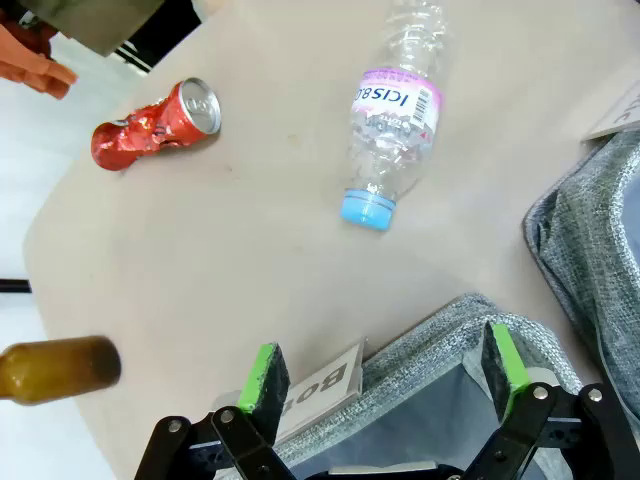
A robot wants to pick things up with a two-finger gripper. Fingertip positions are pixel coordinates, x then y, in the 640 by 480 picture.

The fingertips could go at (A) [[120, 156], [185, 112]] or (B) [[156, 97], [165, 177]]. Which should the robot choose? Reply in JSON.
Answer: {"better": "B", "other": "too_narrow"}

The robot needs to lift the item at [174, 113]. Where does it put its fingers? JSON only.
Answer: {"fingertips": [[155, 101], [165, 172]]}

